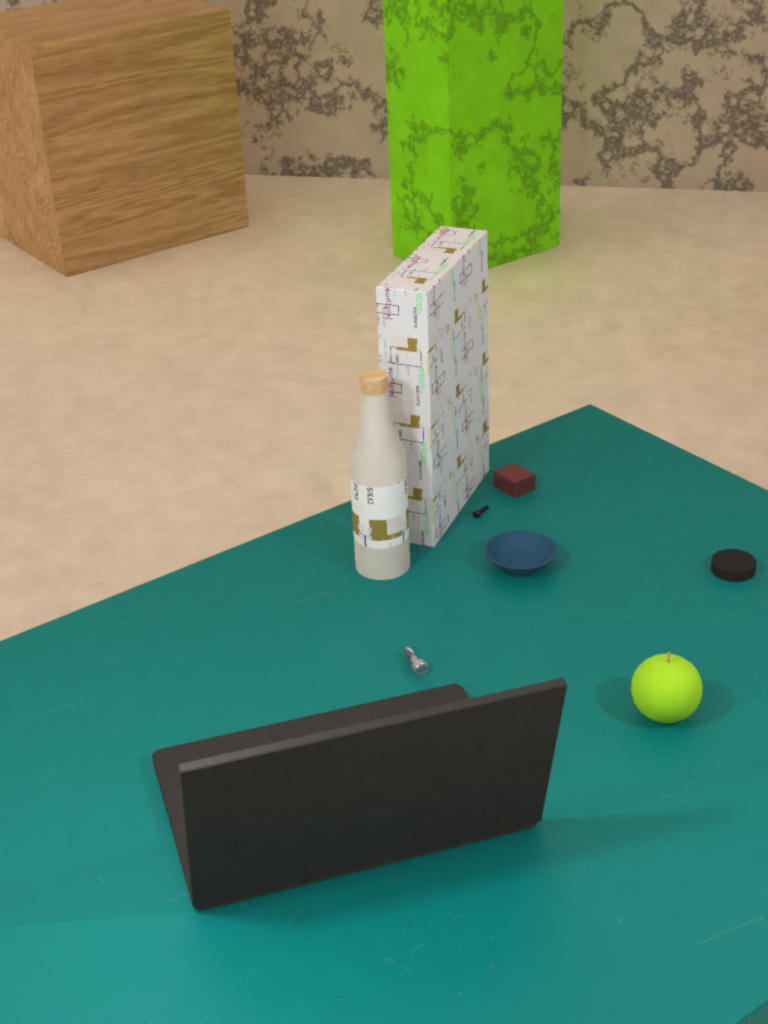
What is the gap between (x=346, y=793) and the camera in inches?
46.34

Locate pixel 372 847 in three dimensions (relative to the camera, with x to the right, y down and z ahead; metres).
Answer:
(-0.009, 0.274, 1.243)

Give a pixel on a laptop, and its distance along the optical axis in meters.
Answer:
(357,787), 1.176 meters

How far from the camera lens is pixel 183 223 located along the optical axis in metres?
4.470

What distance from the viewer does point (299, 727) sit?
1.412 meters

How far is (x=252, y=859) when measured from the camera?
1202 millimetres

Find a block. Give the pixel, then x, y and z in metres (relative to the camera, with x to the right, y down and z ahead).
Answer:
[514,480], at (0.152, -0.037, 1.775)

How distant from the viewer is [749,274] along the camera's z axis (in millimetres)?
4121

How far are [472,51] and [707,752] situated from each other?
288.7 centimetres

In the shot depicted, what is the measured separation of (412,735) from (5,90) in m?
3.507

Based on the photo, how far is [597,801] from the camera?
52.18 inches

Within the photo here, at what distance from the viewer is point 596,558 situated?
1.664 m

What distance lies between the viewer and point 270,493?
3.193 m

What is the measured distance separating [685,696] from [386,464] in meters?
0.398

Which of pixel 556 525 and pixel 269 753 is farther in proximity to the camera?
pixel 556 525

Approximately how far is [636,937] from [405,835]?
0.657 ft

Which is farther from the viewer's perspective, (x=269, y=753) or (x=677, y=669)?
(x=677, y=669)

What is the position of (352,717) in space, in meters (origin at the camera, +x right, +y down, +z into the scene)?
(-0.029, 0.192, 1.422)

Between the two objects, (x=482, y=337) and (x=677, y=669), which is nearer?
(x=677, y=669)
